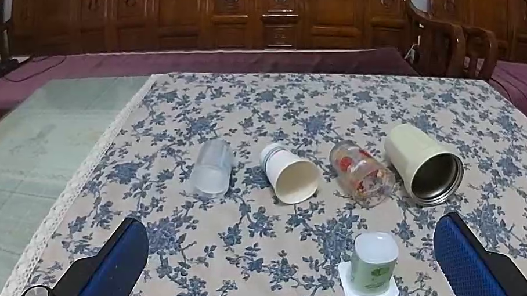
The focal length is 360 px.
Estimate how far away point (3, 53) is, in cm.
146.0
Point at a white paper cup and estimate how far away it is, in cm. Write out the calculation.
Pixel: (293, 178)
Endpoints: (269, 180), (309, 160)
Apparent span = √((309 - 269)² + (180 - 160)²) = 45 px
Actual span ≈ 6.2 cm
Distance from the camera = focal length × actual span / apparent span = 360 × 6.2 / 45 = 49.6 cm
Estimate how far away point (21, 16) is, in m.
1.518
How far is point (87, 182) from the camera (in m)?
0.522
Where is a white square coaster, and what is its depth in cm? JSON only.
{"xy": [390, 291], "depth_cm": 37.0}
